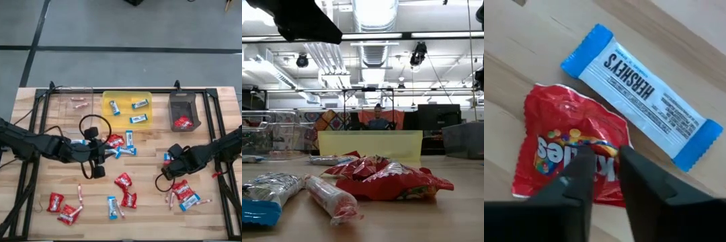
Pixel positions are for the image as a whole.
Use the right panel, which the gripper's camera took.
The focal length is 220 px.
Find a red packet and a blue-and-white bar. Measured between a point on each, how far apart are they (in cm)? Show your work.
Red packet: pixel (567, 151), depth ≈ 10.8 cm
Blue-and-white bar: pixel (641, 95), depth ≈ 12.0 cm
Gap in the image plane ≈ 4.9 cm
Depth gap = 12.0 - 10.8 = 1.2 cm
Straight-line distance = √(gap in the image plane² + depth gap²) = √(4.9² + 1.2²) = 5.0 cm
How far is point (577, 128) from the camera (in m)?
0.107
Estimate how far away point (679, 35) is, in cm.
12.7
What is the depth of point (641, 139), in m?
0.133
